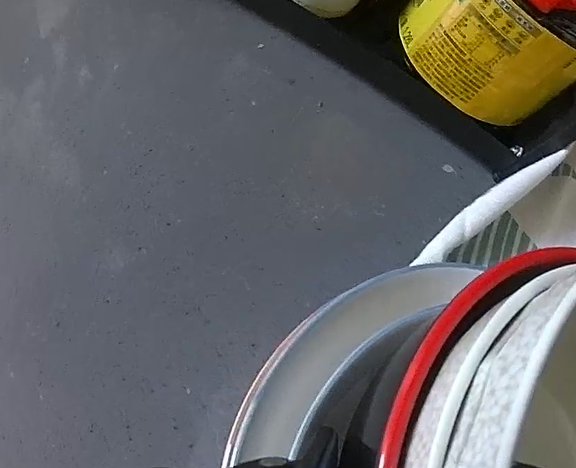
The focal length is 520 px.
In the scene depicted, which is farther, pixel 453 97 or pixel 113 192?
pixel 453 97

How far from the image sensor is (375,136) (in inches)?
10.66

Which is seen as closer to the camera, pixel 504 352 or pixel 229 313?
pixel 504 352

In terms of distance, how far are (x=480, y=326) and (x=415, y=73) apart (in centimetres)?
18.9

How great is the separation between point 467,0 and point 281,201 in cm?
12.9

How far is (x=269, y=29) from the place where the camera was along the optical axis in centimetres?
27.4

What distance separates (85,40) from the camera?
23.8 centimetres

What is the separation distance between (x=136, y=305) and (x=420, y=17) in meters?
0.195

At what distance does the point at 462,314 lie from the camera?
0.379 ft

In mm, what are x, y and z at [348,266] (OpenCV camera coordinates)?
(28, 15, 239)

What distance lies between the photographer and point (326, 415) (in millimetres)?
157

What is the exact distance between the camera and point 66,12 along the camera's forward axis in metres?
0.240

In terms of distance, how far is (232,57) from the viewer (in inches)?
10.25

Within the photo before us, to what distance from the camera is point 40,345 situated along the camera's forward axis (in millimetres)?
186

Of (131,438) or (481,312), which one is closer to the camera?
(481,312)

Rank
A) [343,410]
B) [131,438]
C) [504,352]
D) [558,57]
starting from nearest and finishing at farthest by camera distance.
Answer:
1. [504,352]
2. [343,410]
3. [131,438]
4. [558,57]

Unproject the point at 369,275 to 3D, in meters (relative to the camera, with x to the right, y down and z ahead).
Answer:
(0.038, 0.019, 0.241)

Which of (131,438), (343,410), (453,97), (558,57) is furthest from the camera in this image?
(453,97)

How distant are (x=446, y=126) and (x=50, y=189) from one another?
0.203m

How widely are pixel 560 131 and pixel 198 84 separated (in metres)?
0.183

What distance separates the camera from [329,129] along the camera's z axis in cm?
26.3

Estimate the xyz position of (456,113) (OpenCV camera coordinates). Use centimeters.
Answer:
(8.7, -6.6, 26.5)

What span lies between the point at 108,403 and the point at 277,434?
2.97 inches
